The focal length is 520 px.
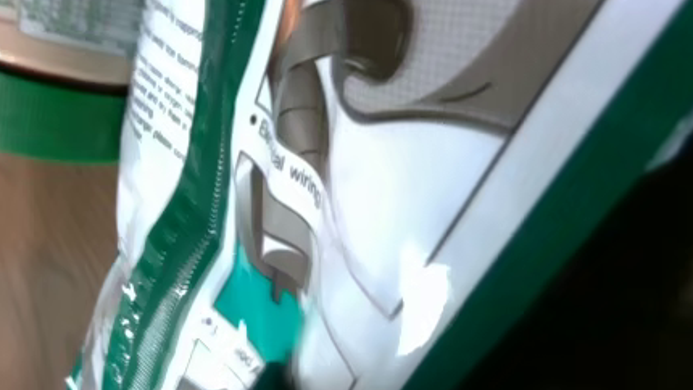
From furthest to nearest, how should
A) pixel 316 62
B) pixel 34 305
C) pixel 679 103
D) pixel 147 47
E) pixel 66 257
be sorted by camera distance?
pixel 34 305
pixel 66 257
pixel 147 47
pixel 316 62
pixel 679 103

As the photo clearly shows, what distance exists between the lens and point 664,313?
0.069 m

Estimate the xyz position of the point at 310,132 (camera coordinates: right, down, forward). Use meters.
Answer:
(-0.005, -0.009, 0.073)

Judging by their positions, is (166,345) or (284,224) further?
(166,345)

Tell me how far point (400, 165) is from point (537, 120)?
0.016 metres

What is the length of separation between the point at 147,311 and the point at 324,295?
2.30 inches

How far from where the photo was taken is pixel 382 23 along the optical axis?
62mm

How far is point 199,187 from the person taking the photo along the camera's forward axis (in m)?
0.102

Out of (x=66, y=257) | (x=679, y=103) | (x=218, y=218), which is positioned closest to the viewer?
(x=679, y=103)

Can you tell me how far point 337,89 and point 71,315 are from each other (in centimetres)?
23.2

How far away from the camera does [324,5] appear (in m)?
0.069

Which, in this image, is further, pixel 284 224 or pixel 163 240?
pixel 163 240

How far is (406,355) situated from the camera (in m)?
0.063

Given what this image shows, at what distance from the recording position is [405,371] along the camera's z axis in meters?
0.063

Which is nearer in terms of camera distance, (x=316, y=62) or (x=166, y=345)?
(x=316, y=62)

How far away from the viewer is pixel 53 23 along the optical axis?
0.119 metres

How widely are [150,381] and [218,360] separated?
0.025m

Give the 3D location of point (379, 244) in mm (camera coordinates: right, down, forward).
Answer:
(4, 6, 63)

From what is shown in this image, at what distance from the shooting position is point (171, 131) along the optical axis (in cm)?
11.0

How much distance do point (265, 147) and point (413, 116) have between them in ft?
0.102

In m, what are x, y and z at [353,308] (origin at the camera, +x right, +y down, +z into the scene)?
(0.001, 0.015, 0.066)

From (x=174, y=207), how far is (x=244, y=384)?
40mm

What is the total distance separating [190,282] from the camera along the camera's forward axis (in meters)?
0.101
